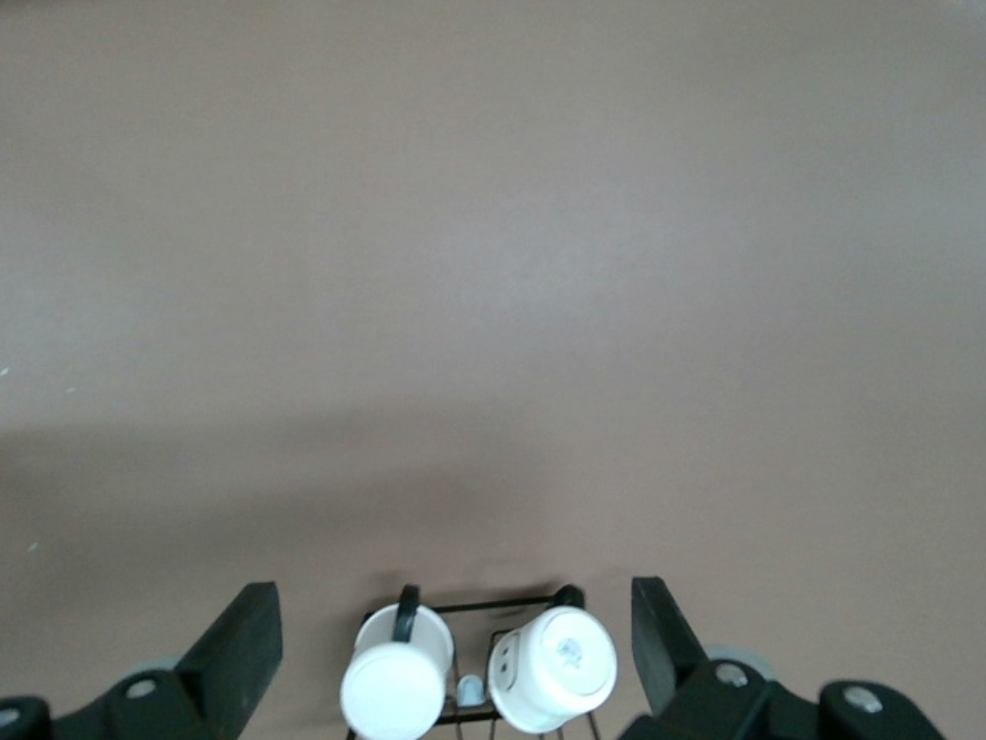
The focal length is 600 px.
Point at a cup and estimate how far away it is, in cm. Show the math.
Position in the image: (392, 694)
Edge pixels: (353, 655), (447, 674)
Apparent size = √((447 − 353)² + (674 − 655)²) = 96 px
True size ≈ 8.3 cm
Depth = focal length × true size ÷ apparent size = 600 × 8.3 ÷ 96 = 51.9 cm
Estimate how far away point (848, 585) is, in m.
0.67
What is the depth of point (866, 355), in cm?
65.0
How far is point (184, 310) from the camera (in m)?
0.61
